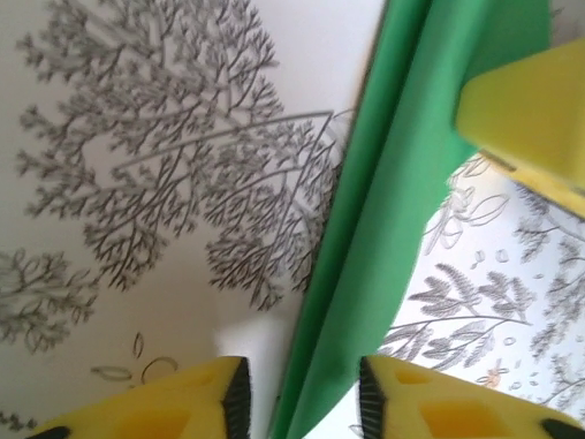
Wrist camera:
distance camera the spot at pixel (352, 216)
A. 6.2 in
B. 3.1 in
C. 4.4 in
C
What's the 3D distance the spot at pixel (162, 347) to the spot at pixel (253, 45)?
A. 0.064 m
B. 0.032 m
A
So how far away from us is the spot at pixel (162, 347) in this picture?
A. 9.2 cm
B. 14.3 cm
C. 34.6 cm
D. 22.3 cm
A
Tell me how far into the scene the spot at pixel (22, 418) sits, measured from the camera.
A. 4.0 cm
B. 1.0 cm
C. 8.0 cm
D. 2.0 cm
C
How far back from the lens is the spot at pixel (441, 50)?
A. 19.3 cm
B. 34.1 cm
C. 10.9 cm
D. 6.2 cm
C
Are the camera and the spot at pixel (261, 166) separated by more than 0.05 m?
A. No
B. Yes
B
